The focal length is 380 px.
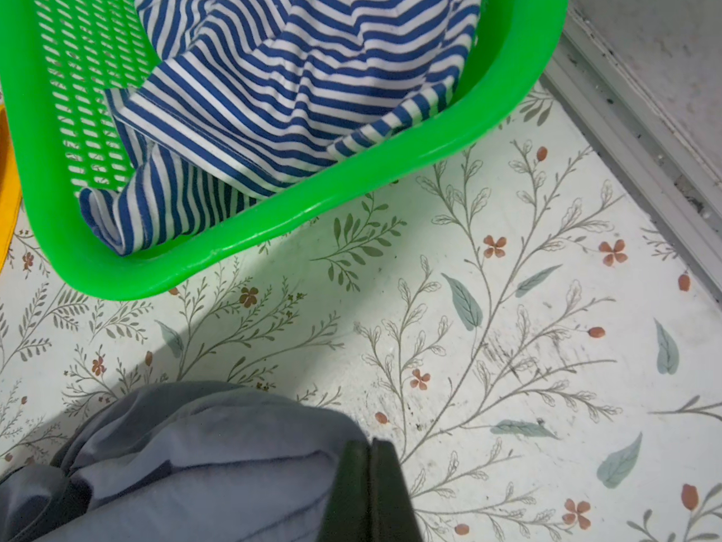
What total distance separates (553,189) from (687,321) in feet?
0.307

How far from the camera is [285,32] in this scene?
0.715 feet

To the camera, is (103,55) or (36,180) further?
(103,55)

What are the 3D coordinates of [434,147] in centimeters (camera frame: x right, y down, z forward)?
(2.7, -4.3, 13.6)

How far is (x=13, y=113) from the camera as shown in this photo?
7.69 inches

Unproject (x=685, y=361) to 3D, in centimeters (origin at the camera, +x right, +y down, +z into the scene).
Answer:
(17.0, 4.4, 19.5)

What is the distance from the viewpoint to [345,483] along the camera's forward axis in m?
0.080

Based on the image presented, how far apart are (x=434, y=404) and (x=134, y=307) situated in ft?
0.762

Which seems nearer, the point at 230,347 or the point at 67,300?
the point at 230,347

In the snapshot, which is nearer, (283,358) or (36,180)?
(36,180)

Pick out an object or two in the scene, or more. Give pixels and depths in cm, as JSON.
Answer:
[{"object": "green basket", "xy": [244, 237], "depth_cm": 15.2}]

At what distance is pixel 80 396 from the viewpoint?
0.303 m

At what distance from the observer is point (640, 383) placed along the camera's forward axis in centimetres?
20.0

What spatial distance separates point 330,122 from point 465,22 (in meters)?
0.091

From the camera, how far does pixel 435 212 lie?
233mm

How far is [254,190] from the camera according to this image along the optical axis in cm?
21.9

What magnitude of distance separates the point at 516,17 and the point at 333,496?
0.156 metres

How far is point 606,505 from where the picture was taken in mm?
202
